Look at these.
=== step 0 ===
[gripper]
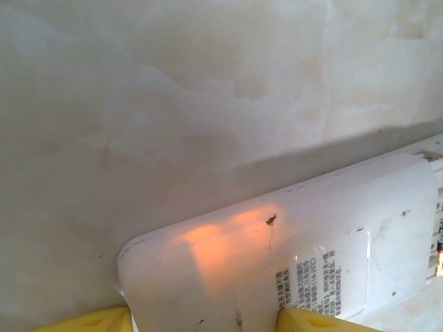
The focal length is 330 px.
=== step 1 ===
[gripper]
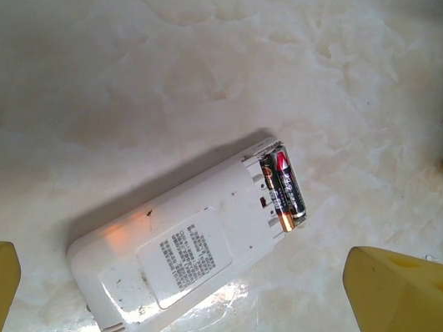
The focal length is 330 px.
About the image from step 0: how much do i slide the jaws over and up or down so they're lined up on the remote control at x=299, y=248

0.024 m right, then 0.024 m up

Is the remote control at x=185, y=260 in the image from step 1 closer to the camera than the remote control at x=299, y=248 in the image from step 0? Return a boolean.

False

